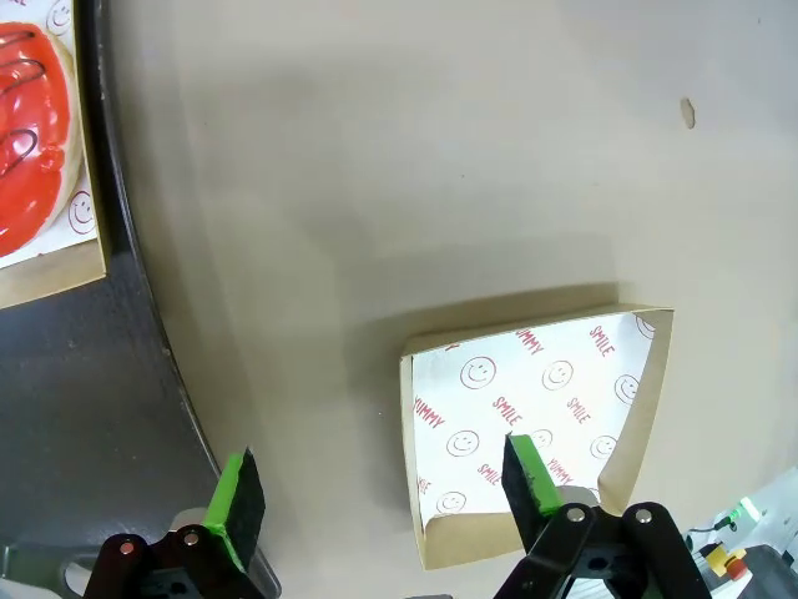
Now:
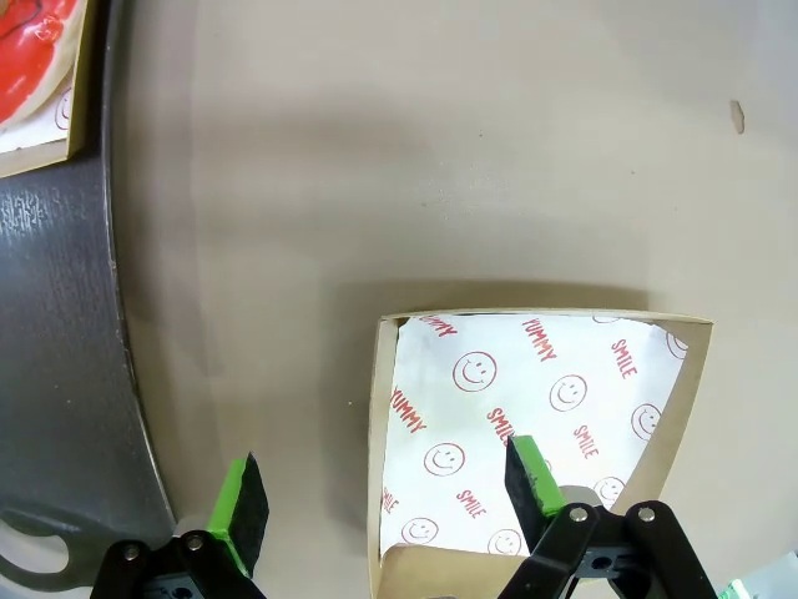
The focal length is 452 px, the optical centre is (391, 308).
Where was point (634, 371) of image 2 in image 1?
[611, 349]
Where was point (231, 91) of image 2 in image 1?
[234, 176]
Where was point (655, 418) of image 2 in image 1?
[634, 386]
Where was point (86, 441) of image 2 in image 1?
[156, 485]
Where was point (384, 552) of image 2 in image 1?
[425, 525]
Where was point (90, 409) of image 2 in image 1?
[156, 459]
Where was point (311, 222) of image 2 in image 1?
[326, 279]
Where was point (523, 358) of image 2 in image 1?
[516, 355]
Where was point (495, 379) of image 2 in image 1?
[496, 376]
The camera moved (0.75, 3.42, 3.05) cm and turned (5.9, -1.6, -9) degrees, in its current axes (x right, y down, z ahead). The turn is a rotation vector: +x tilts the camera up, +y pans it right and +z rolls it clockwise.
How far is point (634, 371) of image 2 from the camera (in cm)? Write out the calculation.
In image 1: (611, 349)
Lens distortion: too large to triangulate
Estimated depth ≈ 17.9 cm
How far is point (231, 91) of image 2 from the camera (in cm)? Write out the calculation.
In image 1: (234, 176)
Lens distortion: too large to triangulate
Estimated depth ≈ 14.3 cm
